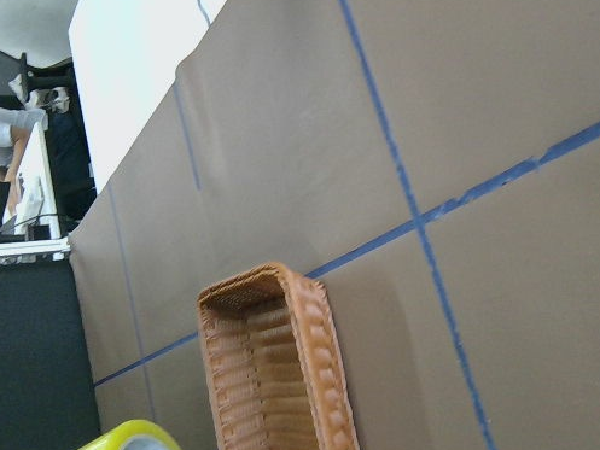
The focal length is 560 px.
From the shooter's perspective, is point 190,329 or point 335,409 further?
point 190,329

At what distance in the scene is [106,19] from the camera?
146.1 centimetres

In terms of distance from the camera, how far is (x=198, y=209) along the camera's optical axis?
886 mm

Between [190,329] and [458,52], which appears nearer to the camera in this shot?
[458,52]

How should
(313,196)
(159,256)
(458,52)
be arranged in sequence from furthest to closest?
(159,256)
(313,196)
(458,52)

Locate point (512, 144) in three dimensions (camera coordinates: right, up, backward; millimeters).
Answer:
(166, 63, -441)

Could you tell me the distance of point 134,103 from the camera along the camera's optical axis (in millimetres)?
1339

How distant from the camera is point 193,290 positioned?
0.924 metres

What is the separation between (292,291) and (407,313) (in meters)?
0.120

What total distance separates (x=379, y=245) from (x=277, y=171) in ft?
0.645

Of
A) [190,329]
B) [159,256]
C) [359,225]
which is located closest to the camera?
[359,225]

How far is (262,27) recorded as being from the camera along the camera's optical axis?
705 mm

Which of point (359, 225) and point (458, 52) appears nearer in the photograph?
point (458, 52)

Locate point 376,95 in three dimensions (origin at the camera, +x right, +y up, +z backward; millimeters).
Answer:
(75, 128, -555)

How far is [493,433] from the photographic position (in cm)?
47.4

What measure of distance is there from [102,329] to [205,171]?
69.1 centimetres

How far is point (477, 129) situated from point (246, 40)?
1.258 feet

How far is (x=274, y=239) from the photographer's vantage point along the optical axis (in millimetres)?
718

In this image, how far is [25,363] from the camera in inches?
55.26

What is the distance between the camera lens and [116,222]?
1.206 m

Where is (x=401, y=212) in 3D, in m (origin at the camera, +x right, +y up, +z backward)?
(0.098, 0.012, -0.539)

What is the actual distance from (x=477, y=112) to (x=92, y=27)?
1.403 metres

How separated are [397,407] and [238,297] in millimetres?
257
